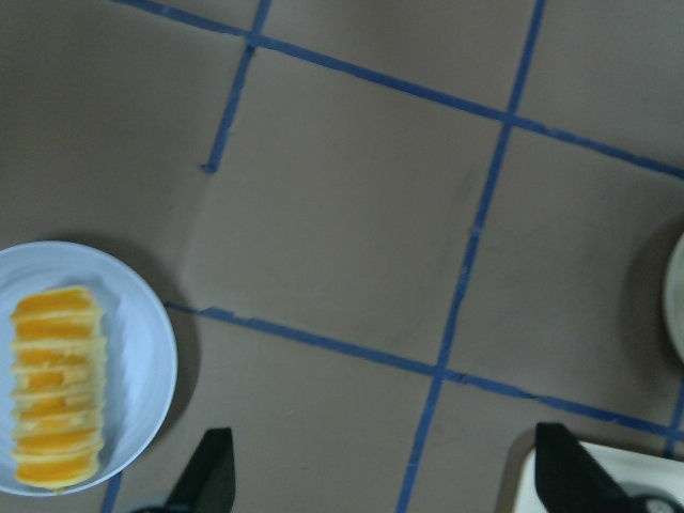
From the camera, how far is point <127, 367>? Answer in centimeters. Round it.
42 centimeters

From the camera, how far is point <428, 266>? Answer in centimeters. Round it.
45 centimeters

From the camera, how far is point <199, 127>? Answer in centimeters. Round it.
43 centimeters

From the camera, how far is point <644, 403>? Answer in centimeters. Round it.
47 centimeters

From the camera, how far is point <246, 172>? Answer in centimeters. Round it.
44 centimeters

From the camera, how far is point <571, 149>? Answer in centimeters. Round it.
47 centimeters

